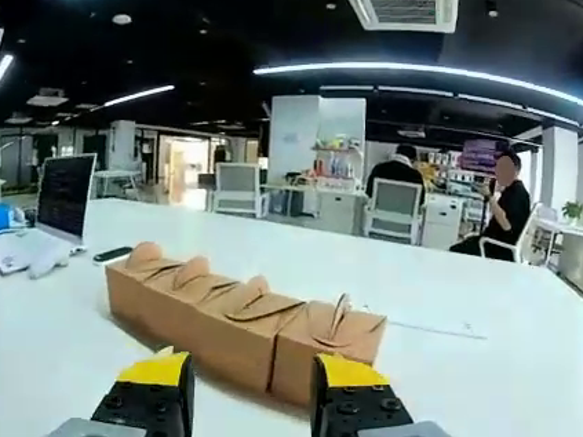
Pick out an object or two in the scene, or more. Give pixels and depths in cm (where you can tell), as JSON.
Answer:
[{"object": "white table", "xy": [495, 392]}, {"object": "laptop", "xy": [62, 200], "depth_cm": 63.8}]

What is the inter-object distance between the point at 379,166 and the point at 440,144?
144.65 inches

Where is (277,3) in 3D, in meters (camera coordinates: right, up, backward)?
(-0.058, 2.160, -2.338)

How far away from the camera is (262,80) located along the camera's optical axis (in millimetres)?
4616

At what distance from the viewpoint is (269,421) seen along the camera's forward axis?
0.24 m

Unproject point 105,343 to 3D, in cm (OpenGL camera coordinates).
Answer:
(-24.3, -17.0, -30.3)

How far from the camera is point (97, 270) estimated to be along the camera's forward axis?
51.9cm

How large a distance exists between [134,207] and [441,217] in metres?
2.79

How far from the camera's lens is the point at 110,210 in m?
1.20

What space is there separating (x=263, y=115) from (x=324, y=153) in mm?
1818

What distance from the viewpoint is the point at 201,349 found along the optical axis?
0.30 metres

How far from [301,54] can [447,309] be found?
3.90 m

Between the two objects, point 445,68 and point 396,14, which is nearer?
point 396,14

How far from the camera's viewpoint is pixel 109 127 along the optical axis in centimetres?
449.8

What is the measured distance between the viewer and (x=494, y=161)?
240.1 cm

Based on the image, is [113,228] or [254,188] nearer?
[113,228]

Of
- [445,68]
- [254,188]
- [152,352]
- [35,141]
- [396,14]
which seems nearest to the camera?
[152,352]

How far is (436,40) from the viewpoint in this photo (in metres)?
2.64
